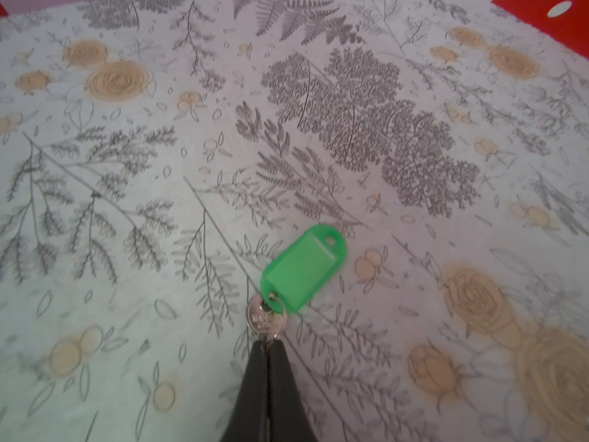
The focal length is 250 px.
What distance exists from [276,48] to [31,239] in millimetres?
194

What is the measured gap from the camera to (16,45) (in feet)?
0.51

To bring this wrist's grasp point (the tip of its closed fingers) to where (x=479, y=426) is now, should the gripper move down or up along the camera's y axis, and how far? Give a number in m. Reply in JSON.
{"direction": "down", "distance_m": 0.024}

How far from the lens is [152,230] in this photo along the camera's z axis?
0.12 m

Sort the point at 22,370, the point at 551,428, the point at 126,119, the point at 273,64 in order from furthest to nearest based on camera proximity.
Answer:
the point at 273,64, the point at 126,119, the point at 551,428, the point at 22,370

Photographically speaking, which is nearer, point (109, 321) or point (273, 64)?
point (109, 321)

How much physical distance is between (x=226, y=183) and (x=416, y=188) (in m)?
0.11

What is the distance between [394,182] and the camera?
5.85 inches

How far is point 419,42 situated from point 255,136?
0.561ft

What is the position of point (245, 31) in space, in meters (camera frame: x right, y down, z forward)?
(-0.041, -0.145, 0.196)

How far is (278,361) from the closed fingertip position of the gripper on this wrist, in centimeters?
1.6

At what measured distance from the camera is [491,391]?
109mm

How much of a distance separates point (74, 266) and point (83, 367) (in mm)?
41

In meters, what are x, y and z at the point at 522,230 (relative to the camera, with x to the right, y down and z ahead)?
(0.121, 0.005, 0.146)

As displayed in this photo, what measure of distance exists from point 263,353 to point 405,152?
0.445 ft

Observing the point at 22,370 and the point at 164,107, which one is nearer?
the point at 22,370

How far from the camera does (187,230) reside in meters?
0.12

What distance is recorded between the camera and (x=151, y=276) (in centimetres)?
10.7

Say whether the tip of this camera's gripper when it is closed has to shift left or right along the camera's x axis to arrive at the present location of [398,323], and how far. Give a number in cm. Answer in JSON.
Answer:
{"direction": "right", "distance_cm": 5.6}

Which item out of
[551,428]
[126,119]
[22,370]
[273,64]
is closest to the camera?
[22,370]

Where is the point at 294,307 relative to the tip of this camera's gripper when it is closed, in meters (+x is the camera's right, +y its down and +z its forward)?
(0.011, -0.016, 0.007)

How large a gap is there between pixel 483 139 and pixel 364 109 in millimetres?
79

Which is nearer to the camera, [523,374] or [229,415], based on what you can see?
[229,415]

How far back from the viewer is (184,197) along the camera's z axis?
12.5 centimetres

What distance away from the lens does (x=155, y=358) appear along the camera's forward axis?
94mm

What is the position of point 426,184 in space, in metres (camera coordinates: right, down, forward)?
(0.075, -0.020, 0.151)

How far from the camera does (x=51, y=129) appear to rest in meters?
0.13
